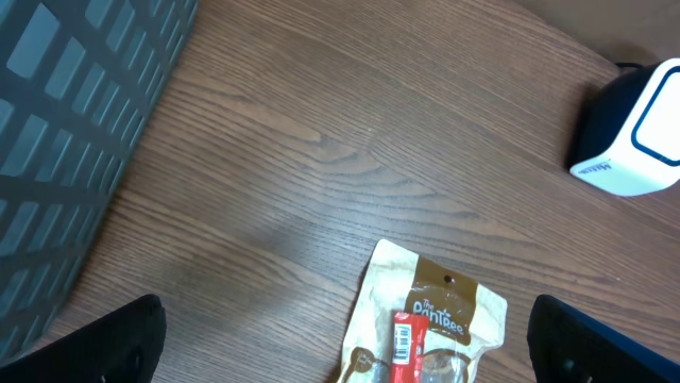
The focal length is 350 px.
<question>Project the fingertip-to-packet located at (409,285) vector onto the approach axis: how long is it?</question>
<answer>182 mm</answer>
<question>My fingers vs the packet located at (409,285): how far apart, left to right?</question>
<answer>65 mm right</answer>
